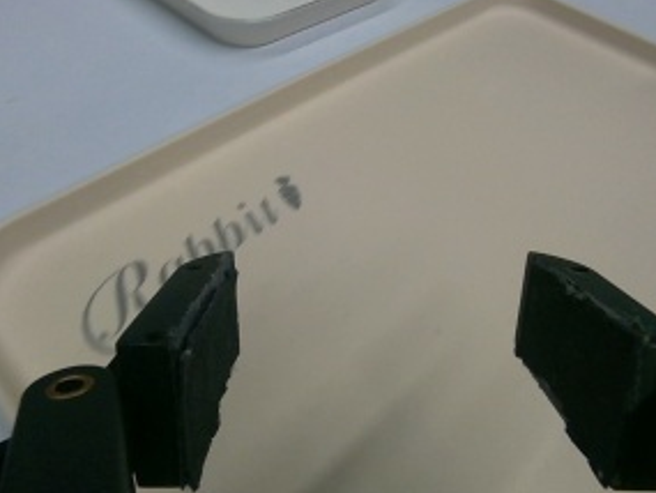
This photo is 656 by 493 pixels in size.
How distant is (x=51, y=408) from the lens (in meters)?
0.062

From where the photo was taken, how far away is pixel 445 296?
19.8 cm

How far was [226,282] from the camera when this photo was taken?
9.1 centimetres

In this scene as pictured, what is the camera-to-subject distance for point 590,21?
0.329 m

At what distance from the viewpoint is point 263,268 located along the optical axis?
200mm

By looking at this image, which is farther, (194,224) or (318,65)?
(318,65)

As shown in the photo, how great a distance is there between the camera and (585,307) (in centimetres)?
8.0

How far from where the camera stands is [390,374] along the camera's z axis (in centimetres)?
17.5

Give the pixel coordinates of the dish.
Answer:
[252,1]

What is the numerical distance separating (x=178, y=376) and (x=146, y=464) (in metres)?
0.014

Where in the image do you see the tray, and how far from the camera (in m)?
[447,210], 0.226 m

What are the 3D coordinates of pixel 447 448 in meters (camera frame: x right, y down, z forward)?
(0.039, 0.066, 0.161)

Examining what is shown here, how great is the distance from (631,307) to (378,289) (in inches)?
4.89

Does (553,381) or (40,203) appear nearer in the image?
(553,381)

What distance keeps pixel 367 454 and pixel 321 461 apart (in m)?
0.015

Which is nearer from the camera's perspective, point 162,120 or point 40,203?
point 40,203

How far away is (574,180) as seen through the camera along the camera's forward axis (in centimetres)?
24.5

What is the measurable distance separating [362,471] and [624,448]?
9.9 cm

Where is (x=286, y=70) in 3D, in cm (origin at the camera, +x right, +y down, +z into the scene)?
(-2.4, -10.2, 29.2)
